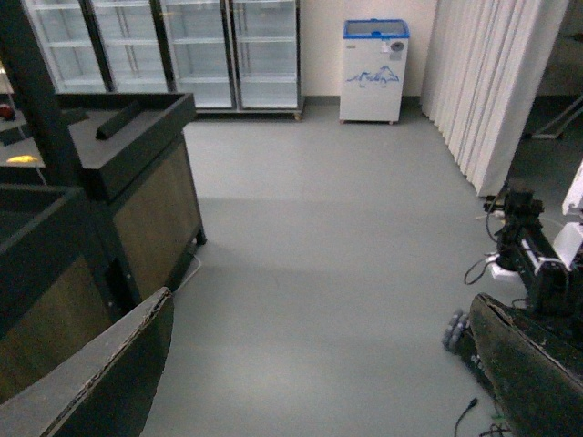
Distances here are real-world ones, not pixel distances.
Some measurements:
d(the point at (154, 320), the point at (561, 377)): 0.087m
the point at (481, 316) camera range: 0.095m
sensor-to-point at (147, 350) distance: 0.083m
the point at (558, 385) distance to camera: 0.071m
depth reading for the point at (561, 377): 0.070m
